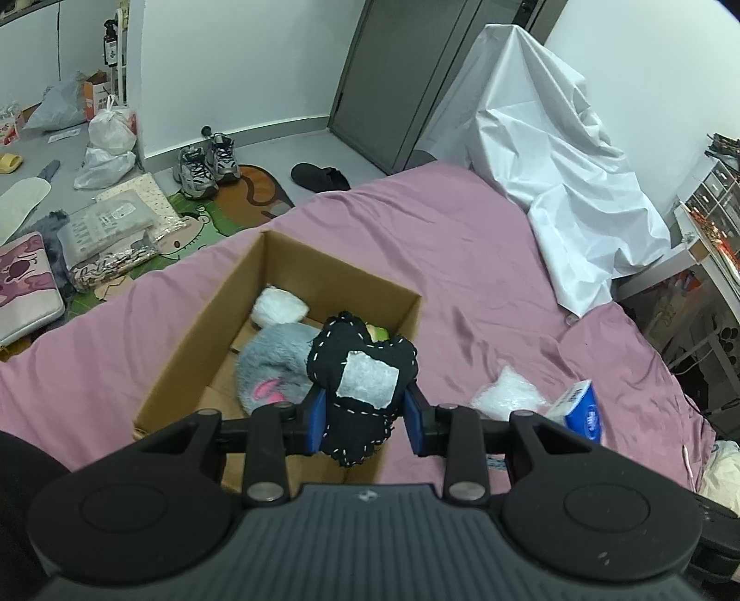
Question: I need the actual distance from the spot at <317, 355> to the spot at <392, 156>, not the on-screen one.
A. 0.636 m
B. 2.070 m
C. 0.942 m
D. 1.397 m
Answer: D.

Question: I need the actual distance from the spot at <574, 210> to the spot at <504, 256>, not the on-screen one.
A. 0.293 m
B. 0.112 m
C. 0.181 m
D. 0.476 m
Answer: A.

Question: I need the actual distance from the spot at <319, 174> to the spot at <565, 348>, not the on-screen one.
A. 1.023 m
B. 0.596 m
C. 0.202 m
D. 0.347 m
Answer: A.

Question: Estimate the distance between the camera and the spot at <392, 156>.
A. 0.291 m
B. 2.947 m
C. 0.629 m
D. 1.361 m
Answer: D.

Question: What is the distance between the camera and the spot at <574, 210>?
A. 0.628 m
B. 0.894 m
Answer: A.

